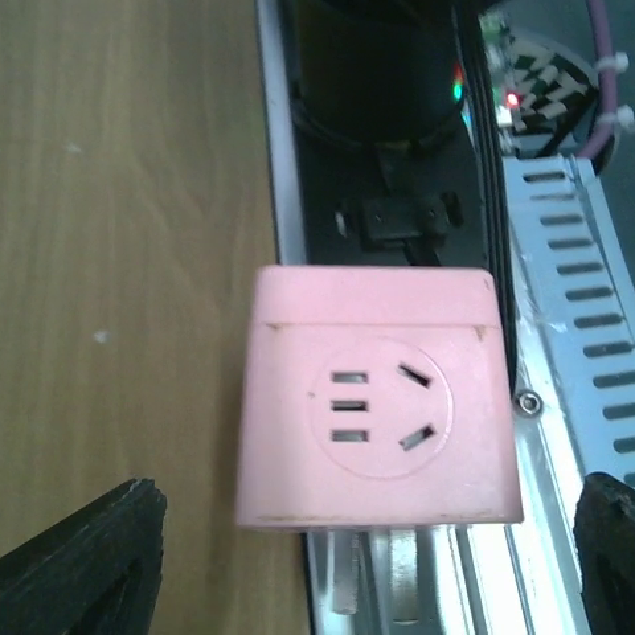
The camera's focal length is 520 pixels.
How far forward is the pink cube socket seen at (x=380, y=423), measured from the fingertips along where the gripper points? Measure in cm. 1.8 centimeters.
